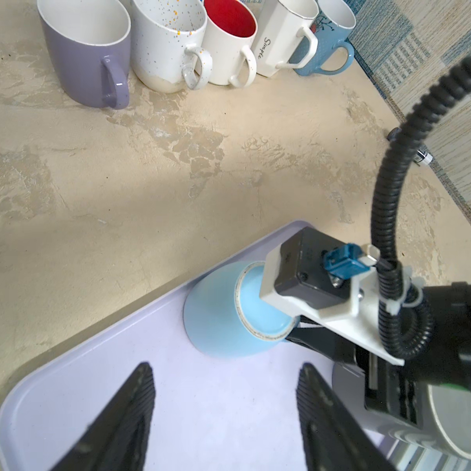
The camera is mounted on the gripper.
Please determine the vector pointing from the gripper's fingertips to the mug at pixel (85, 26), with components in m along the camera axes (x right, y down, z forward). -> [-0.170, -0.275, 0.222]
